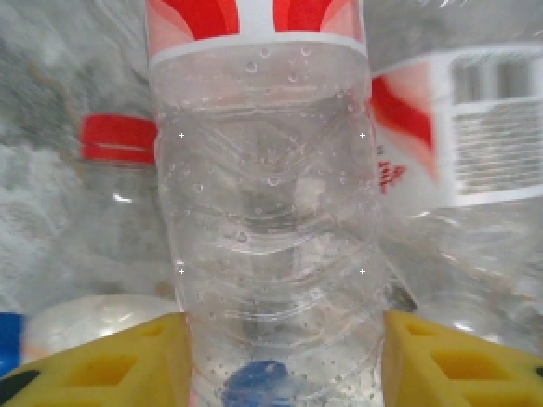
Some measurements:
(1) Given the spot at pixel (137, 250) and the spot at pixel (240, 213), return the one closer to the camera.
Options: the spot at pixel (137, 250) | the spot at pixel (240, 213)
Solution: the spot at pixel (240, 213)
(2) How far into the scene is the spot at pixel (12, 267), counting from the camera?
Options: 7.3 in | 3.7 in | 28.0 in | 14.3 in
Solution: 7.3 in
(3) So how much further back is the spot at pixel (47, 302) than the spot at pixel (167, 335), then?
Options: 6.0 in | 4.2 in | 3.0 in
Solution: 4.2 in
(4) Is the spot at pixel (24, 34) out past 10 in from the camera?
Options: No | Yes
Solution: No
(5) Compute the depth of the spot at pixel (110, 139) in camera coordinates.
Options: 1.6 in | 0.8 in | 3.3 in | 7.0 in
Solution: 7.0 in
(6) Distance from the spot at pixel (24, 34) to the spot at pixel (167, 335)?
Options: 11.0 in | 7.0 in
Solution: 7.0 in
